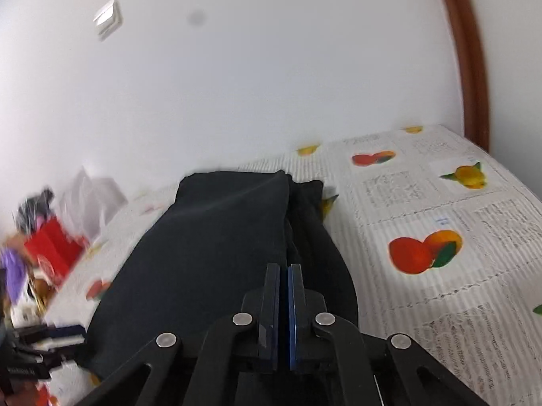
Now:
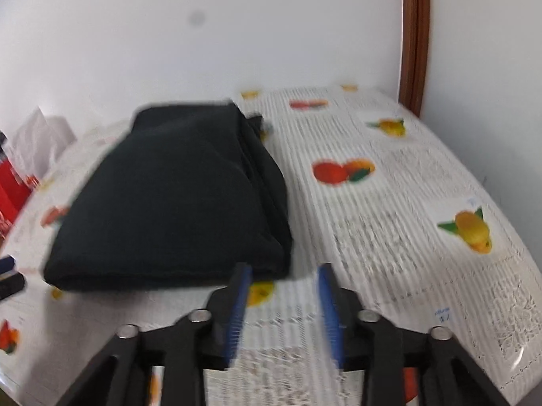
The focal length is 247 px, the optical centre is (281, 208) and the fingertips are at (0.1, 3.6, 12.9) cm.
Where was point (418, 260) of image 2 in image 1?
[512, 366]
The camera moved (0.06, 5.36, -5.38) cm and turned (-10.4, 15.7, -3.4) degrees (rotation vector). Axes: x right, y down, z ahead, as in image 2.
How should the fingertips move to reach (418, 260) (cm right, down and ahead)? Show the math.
Same point in image 1: (512, 366)
Lens distortion: too large to triangulate
Depth by eye: about 20.3 cm
Right of the camera: about 12.8 cm
Down from the camera: about 4.9 cm
Offset = (right, down, depth) - fingertips = (12.8, 4.9, 20.3) - (0.1, 3.6, 12.9) = (12.7, 1.3, 7.4) cm
Is that point where the fingertips would close? no
